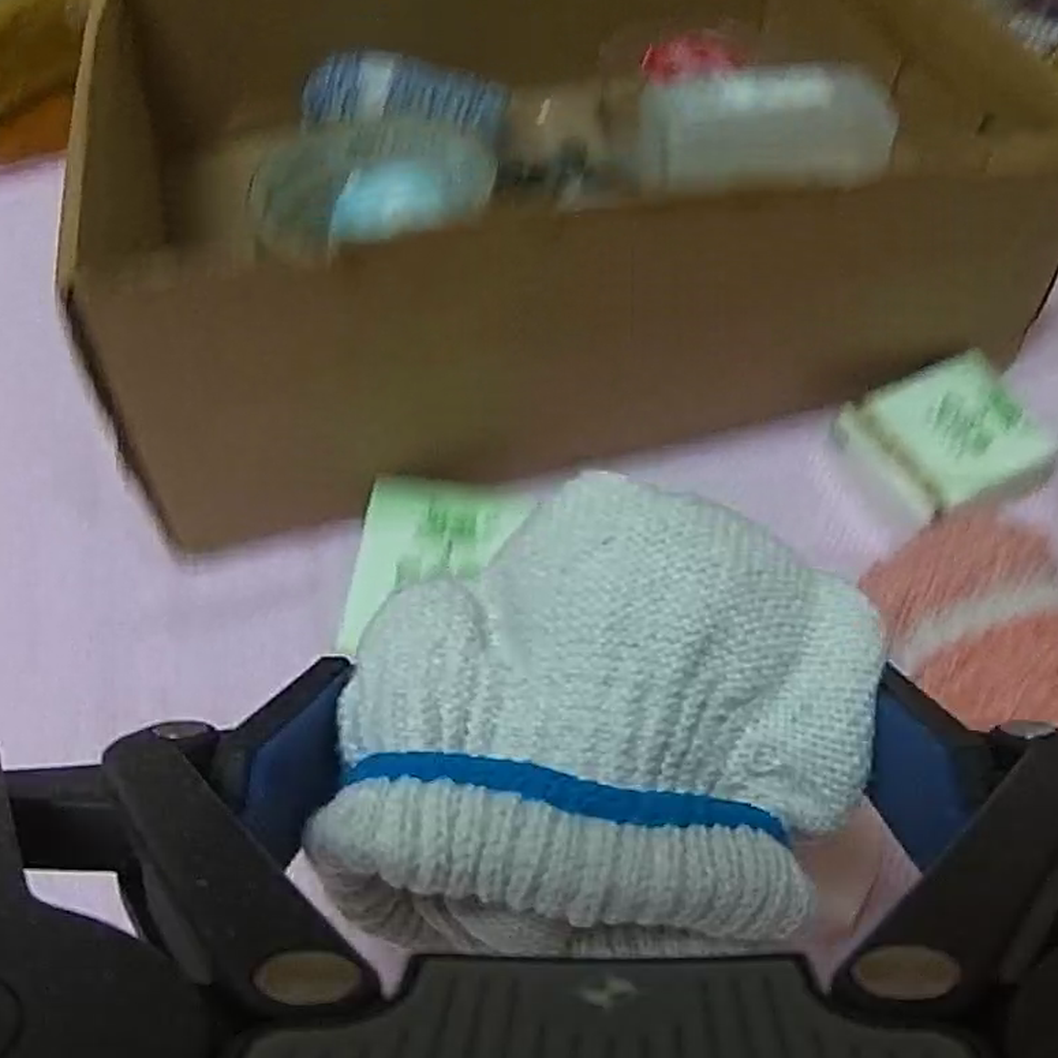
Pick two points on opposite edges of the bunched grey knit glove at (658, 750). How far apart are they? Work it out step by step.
Actual span ≈ 6.8 cm
Edge pixels: (353, 674), (861, 801)
Span in the image = √((861 - 353)² + (801 - 674)²) = 524 px
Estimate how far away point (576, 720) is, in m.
0.118
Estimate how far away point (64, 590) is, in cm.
25.6
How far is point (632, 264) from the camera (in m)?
0.230
